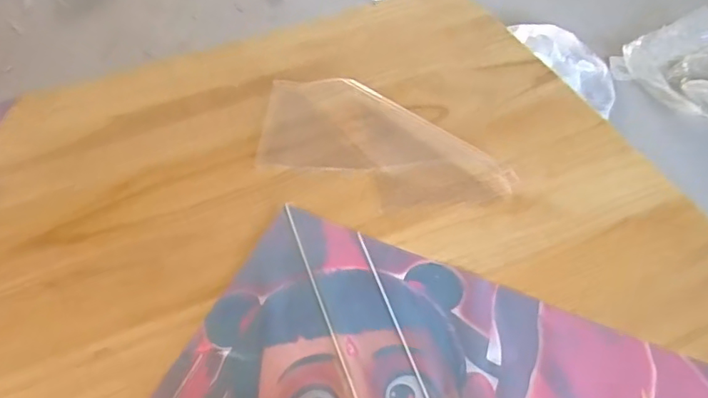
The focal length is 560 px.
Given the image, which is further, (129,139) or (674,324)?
(129,139)

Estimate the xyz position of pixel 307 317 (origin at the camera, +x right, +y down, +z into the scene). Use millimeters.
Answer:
(-40, 102, 483)

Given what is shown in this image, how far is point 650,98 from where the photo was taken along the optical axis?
4.246 ft

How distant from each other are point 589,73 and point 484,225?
0.97 metres

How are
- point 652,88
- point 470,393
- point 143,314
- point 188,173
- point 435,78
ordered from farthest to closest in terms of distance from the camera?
point 652,88 → point 435,78 → point 188,173 → point 143,314 → point 470,393

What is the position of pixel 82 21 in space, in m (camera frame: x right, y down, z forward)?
(-0.803, -0.526, 1.656)

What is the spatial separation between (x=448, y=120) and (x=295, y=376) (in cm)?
33.4

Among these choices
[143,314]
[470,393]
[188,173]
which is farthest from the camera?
[188,173]

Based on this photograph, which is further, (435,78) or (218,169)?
(435,78)

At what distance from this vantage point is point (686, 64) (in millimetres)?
1341

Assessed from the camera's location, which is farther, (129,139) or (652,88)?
(652,88)

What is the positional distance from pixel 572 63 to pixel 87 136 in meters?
1.14

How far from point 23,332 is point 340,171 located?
1.074 feet

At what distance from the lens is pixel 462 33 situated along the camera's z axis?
72.5 cm

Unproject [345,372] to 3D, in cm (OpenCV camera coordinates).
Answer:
(-0.7, 14.1, 45.3)

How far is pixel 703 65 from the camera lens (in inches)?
52.27

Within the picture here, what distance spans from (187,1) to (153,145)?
119.6 cm

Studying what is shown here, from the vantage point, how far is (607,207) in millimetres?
549

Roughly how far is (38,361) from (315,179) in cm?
29.7

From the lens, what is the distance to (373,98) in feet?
2.16

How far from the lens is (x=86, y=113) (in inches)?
25.13

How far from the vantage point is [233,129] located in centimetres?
63.3

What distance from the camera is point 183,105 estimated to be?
2.153ft
